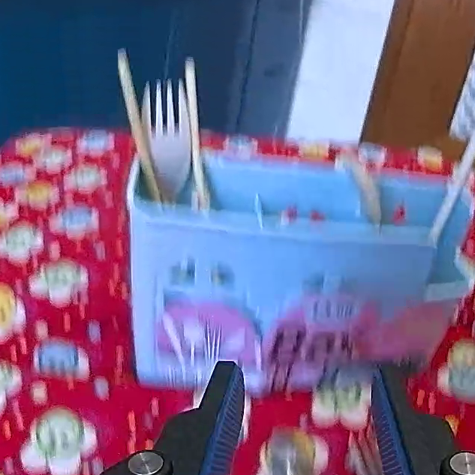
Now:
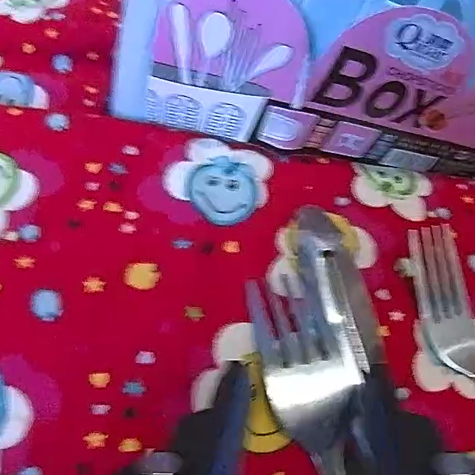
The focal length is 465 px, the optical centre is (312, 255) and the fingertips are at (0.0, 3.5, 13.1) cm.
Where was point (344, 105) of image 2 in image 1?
[291, 359]
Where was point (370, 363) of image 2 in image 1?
out of view
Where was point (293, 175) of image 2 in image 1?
[266, 410]
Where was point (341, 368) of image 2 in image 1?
out of view
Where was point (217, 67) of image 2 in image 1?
[200, 352]
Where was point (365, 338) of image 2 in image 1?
out of view
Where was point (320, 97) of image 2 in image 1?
[273, 359]
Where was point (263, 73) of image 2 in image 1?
[230, 353]
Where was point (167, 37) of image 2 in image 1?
[165, 337]
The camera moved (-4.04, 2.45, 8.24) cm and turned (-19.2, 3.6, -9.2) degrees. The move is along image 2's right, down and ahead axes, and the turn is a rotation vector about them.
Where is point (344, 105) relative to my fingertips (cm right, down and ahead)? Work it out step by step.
In image 1: (291, 359)
Lens distortion: too large to triangulate
Estimated depth ~ 16.5 cm
Right of the camera ~ 1.2 cm
Down from the camera ~ -5.6 cm
Offset = (right, down, depth) - fingertips = (1.2, -5.6, 16.5) - (0.0, 3.5, 13.1) = (1.2, -9.1, 3.4) cm
If I closed now, would that point be between the fingertips? no
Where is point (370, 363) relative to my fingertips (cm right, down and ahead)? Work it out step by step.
In image 1: out of view, so can't triangulate
Estimated depth ~ 13.0 cm
Right of the camera = (x - centre x) * depth / focal length = (370 - 312) * 13.0 / 465 = 1.6 cm
Down from the camera = (y - centre y) * depth / focal length = (363 - 255) * 13.0 / 465 = 3.0 cm
Offset = (right, down, depth) - fingertips = (1.6, 3.0, 13.0) - (0.0, 3.5, 13.1) = (1.6, -0.5, -0.1) cm
If I closed now, would that point be between the fingertips? yes
